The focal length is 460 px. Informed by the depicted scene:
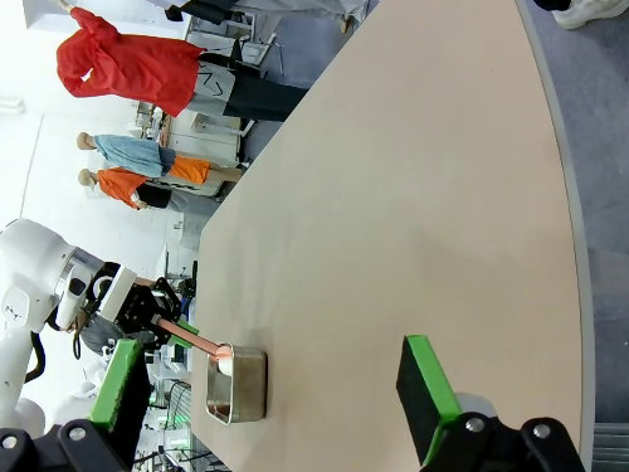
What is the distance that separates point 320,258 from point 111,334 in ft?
1.11

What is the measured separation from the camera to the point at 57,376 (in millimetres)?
4075

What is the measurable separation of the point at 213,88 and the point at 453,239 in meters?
2.37

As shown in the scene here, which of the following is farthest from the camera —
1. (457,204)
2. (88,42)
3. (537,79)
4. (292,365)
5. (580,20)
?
(88,42)

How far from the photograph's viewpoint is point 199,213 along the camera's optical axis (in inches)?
200.93

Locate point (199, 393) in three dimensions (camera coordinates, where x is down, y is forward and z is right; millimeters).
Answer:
(400, 1085, -287)

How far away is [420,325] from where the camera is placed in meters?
0.35

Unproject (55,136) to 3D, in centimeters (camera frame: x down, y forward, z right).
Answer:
(-115.6, 463.1, -299.6)

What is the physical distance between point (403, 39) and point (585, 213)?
0.92 metres

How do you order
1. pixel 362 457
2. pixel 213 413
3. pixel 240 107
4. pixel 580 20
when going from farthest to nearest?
1. pixel 240 107
2. pixel 580 20
3. pixel 213 413
4. pixel 362 457

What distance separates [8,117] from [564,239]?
5.71 meters

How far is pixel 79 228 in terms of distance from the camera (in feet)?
15.14

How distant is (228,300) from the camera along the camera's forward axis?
0.92 meters

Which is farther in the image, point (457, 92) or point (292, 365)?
point (292, 365)

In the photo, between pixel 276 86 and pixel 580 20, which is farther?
pixel 276 86

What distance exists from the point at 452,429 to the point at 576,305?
6.60 inches

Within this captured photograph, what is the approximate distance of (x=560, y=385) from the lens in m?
0.22

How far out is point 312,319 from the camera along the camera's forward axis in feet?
1.77

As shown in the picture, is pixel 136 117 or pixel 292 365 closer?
pixel 292 365

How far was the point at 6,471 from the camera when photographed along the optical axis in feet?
0.22

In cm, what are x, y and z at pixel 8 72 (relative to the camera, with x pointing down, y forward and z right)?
(-186.7, 413.1, -346.6)

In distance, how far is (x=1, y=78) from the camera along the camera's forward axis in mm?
4197

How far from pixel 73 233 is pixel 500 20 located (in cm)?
510.8
